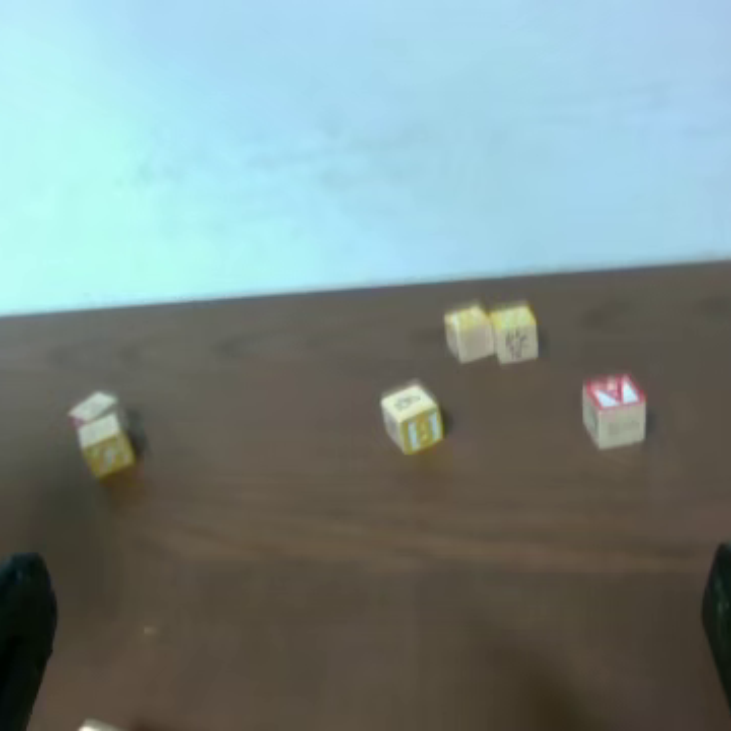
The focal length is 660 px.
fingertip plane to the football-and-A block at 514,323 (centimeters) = 38.7
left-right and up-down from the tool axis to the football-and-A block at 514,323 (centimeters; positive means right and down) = [10.8, 10.6]
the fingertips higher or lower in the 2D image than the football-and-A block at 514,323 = lower
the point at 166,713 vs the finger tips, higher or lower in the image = lower
